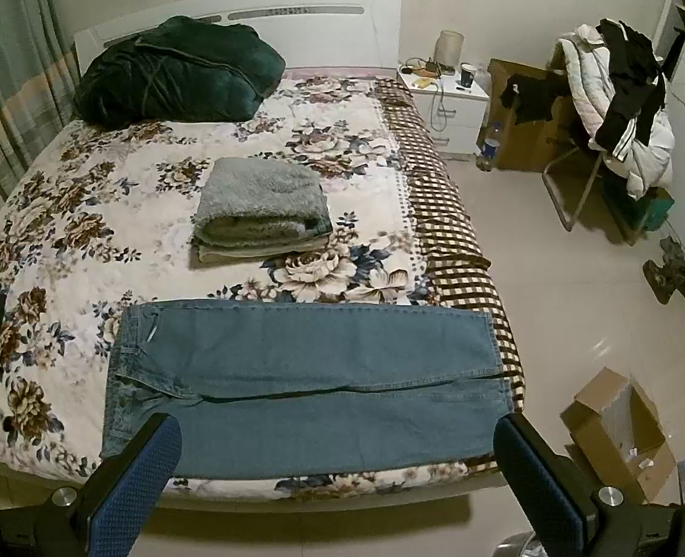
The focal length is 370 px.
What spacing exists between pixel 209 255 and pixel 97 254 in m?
0.381

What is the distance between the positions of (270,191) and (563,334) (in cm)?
144.6

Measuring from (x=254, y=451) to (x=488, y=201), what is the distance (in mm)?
1949

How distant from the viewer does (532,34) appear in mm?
1795

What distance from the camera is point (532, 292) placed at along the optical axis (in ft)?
5.445

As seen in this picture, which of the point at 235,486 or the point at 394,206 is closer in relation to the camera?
the point at 235,486

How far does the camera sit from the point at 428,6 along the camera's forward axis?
67.04 inches

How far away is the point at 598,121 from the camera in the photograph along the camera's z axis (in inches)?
57.69

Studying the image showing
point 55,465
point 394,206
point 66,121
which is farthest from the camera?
point 66,121

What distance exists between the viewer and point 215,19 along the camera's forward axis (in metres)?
1.601

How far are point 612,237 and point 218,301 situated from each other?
94.45 inches

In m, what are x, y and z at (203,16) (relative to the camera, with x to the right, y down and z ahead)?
(-0.743, -1.460, 1.577)

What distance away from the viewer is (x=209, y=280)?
85.9cm

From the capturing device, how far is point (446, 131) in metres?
2.068

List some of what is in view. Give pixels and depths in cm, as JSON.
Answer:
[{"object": "bed", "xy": [97, 200], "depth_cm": 105.8}, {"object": "blue jeans", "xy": [303, 381], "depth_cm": 71.4}]

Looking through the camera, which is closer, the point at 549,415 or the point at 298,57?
the point at 549,415

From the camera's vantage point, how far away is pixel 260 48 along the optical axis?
1.552 metres

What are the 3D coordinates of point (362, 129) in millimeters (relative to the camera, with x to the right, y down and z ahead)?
(80, -587, 1391)
